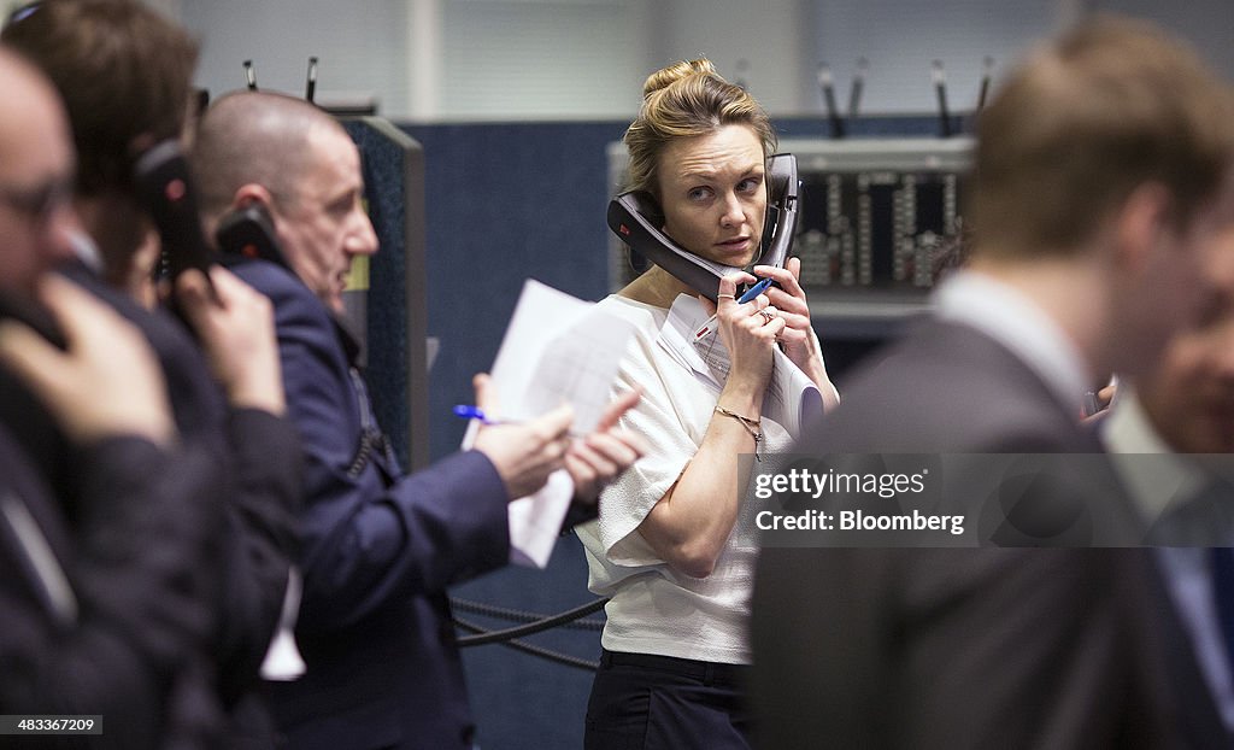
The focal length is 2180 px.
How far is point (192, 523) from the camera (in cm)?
155.5
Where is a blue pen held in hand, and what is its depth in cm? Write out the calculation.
Location: (739, 300)
Opposite edges: (695, 337), (771, 279)
Size in pixels = √((771 - 695)² + (337 - 279)²) = 96 px
Actual size ≈ 10.4 cm
Depth = focal length · actual size / size in pixels = 2180 · 10.4 / 96 = 236.2 cm
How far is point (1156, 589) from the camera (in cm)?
151.6
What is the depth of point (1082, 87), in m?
1.52
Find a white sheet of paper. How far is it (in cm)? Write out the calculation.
Location: (547, 381)
Opposite edges: (527, 563), (566, 294)
Size in pixels = √((566 - 527)² + (563 - 294)²) = 272 px
Actual size ≈ 24.9 cm
Depth = focal length · actual size / size in pixels = 2180 · 24.9 / 272 = 199.6 cm
